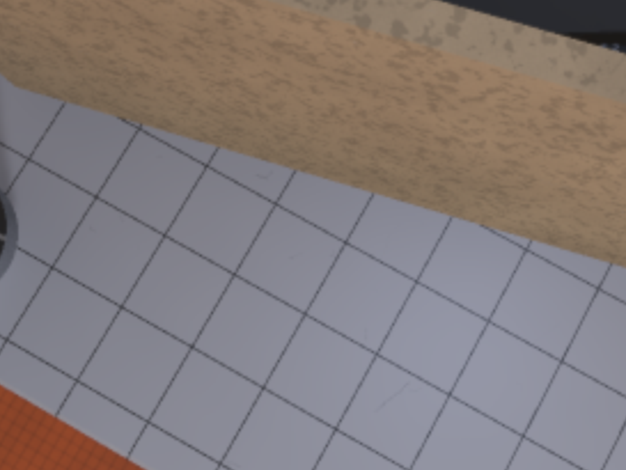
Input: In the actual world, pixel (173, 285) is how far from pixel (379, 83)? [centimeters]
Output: 19.8
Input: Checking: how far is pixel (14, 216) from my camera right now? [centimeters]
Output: 50.5
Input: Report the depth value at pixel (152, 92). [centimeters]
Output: 43.6
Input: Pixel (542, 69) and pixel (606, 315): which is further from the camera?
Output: pixel (606, 315)
